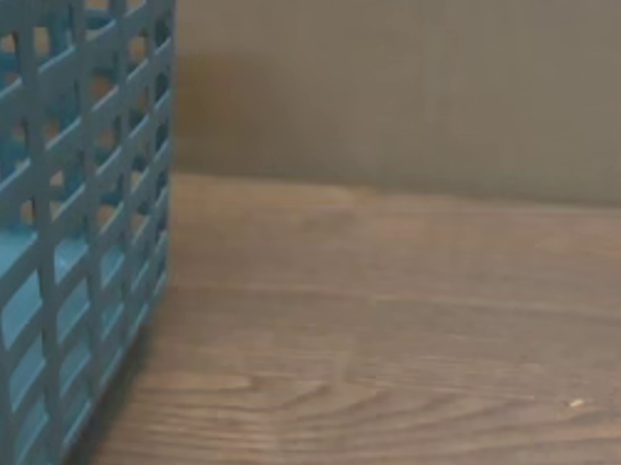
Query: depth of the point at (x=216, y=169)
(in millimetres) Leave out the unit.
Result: 651
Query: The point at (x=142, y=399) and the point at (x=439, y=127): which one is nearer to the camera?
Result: point at (x=142, y=399)
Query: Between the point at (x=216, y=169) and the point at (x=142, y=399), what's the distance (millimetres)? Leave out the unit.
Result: 292
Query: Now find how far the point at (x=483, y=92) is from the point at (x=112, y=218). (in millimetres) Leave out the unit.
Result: 354
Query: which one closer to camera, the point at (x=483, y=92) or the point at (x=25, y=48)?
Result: point at (x=25, y=48)
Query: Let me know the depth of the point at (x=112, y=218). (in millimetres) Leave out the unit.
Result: 316
